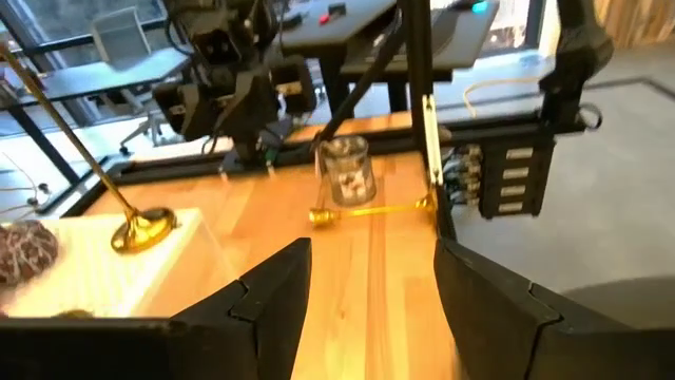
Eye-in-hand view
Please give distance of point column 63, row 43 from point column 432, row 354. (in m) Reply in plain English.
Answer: My estimate is 4.28 metres.
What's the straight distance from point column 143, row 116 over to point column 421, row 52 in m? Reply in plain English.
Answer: Estimated: 3.34 metres.
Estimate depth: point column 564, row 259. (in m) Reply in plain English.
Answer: Maybe 1.37 metres.
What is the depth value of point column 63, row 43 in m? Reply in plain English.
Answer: Approximately 3.23 metres.
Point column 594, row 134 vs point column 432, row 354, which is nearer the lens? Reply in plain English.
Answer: Point column 432, row 354, I think.
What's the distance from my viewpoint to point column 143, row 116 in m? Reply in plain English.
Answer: 3.19 metres or so.
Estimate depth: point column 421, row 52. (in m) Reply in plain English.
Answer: 0.55 metres from the camera.
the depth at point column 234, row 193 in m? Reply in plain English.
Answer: About 0.68 metres from the camera.
